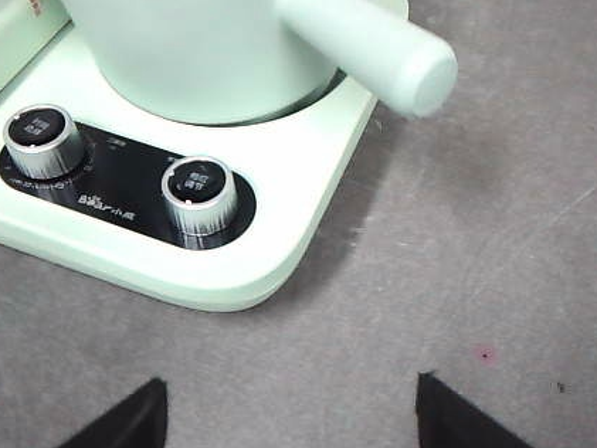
nearest to cam (the point at (593, 138)|the point at (58, 257)) = point at (58, 257)
which nearer the steamer at pixel (207, 34) vs the point at (118, 85) = steamer at pixel (207, 34)
straight-line distance the steamer at pixel (207, 34) to the point at (27, 339) (millimeters) = 176
the point at (339, 357) depth (from camera) (millimeters) = 317
the point at (336, 135) camera range (millimeters) = 334
